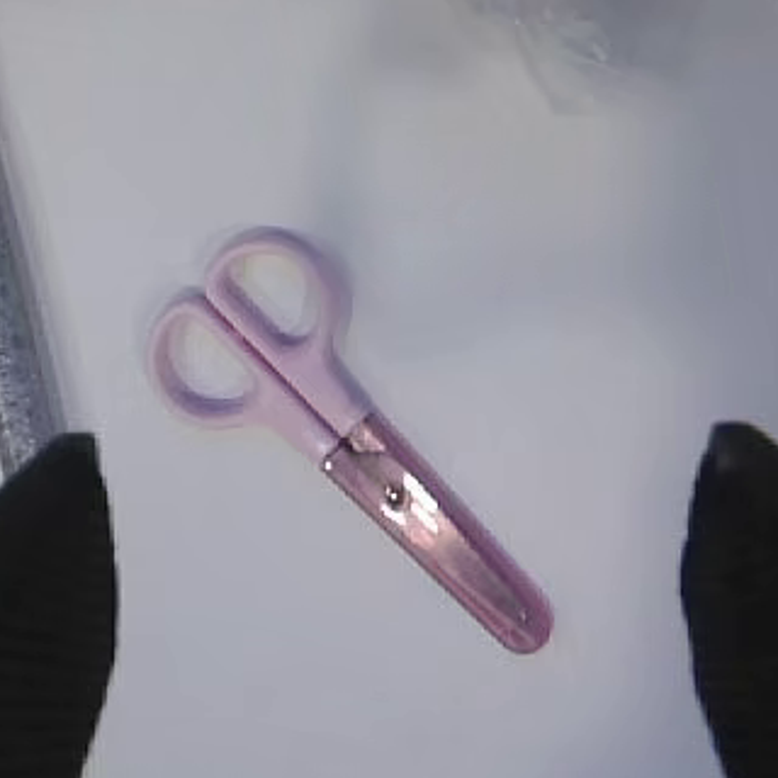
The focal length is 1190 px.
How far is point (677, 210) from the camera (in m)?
0.284
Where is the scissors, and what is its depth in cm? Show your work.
Pixel: (305, 397)
Edges: (201, 289), (551, 613)
Apparent size = √((551 − 201)² + (613 − 289)²) = 477 px
True size ≈ 11.7 cm
Distance = focal length × true size / apparent size = 1190 × 11.7 / 477 = 29.2 cm
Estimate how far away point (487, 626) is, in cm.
29.4
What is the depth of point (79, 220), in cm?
30.5
